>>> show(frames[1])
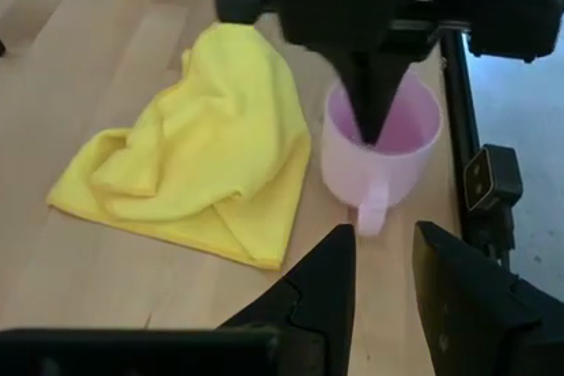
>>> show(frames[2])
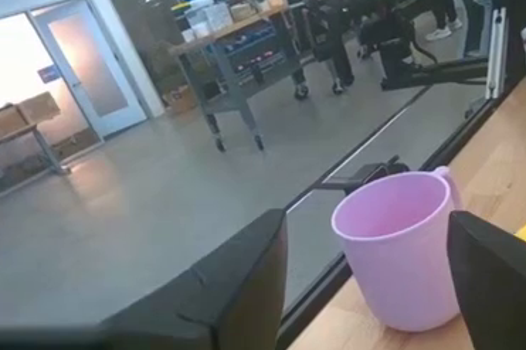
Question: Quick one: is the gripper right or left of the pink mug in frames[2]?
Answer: left

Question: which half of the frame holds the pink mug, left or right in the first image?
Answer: right

